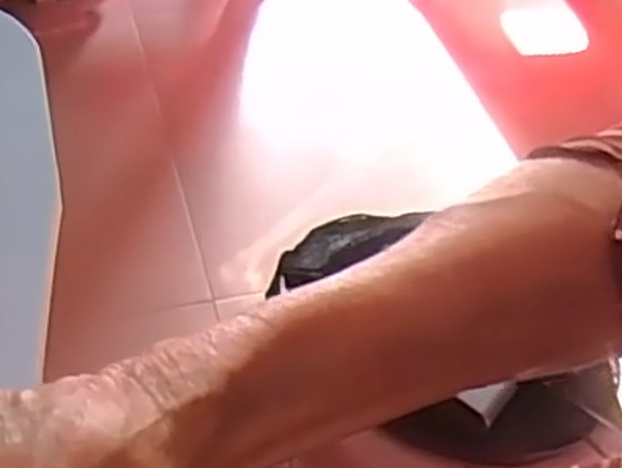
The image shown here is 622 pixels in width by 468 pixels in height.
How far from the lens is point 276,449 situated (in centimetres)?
24.6

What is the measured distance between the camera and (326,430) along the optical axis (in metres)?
0.256

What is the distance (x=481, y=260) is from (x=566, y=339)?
41 mm

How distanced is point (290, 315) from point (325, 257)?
583mm

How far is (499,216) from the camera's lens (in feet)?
0.966

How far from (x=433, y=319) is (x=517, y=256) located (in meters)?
0.036

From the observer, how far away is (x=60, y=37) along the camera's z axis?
1.555 meters

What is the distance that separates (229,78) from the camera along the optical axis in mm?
1785

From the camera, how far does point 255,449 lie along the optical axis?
24.1cm

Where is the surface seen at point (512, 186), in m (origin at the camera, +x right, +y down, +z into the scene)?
(0.063, -0.015, 0.303)

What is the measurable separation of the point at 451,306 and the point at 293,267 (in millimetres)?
552

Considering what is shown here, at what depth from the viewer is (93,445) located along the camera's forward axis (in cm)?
19.7

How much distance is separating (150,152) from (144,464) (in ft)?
4.852

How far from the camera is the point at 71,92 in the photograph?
4.991 feet

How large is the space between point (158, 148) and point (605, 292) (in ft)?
4.773

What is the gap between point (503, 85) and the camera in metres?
1.963

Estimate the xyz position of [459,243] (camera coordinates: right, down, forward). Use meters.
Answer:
(0.044, 0.002, 0.286)

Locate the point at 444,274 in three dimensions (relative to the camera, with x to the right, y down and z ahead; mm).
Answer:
(38, 11, 278)
